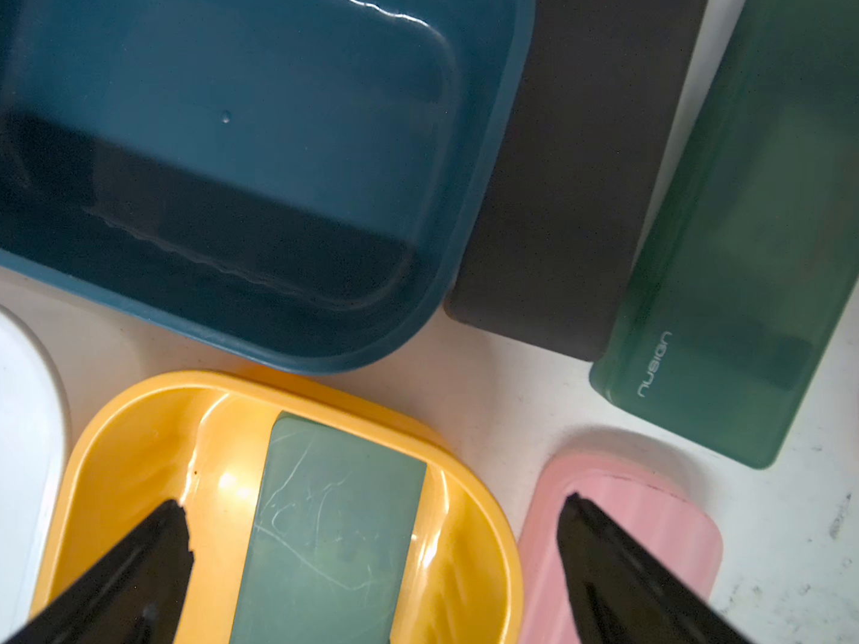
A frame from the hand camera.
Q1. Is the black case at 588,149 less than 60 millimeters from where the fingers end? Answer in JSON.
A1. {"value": false}

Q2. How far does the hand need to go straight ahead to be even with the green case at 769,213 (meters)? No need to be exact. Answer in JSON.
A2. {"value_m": 0.10}

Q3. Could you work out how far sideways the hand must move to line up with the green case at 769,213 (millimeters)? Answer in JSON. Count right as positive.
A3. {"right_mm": 160}

